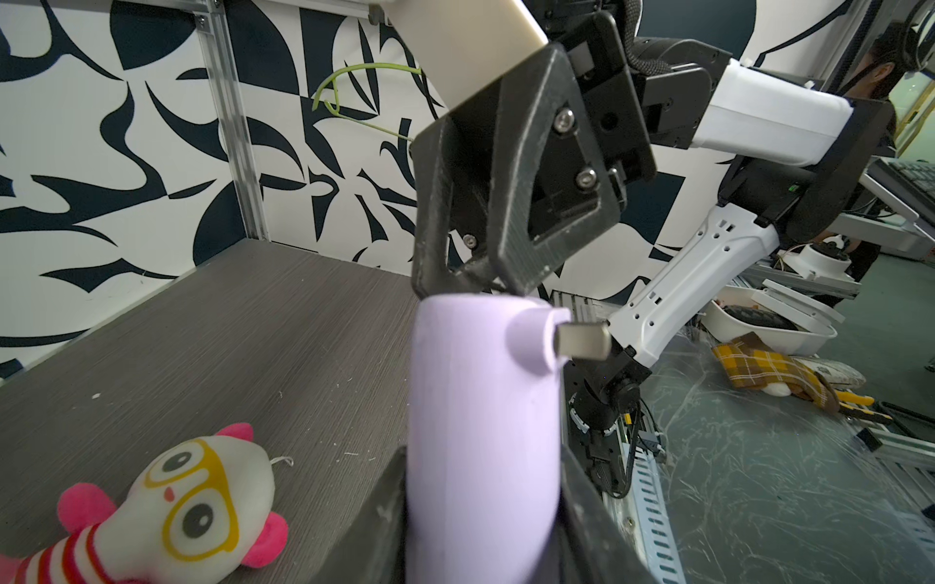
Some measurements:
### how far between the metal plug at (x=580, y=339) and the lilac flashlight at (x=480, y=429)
2.6 centimetres.

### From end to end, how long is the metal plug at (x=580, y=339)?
1.1 centimetres.

